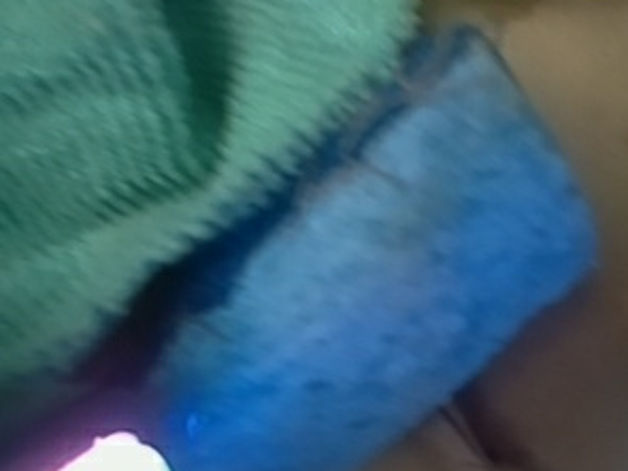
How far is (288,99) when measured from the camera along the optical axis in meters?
0.090

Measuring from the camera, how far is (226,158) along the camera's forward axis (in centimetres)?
9.3

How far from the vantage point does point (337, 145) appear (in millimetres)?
89

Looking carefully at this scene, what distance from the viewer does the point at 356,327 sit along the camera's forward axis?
0.299ft

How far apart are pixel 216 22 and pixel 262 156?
1.9 centimetres

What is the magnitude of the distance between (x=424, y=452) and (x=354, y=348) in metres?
0.034

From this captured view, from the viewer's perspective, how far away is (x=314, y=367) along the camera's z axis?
0.093 metres

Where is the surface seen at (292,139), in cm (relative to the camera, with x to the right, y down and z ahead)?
(-0.3, -1.2, 9.0)

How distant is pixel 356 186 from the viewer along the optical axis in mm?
87

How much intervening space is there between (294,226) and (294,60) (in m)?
0.021

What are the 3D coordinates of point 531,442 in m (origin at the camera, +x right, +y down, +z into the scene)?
(0.035, 0.034, 0.112)

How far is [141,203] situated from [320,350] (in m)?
0.031

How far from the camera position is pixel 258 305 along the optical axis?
0.303 ft

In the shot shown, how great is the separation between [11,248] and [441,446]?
71 mm

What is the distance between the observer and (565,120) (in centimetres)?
10.6

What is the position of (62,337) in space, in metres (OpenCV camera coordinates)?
(-0.033, 0.014, 0.099)

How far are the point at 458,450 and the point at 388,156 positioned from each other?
5.4 centimetres

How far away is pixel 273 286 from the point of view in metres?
0.091
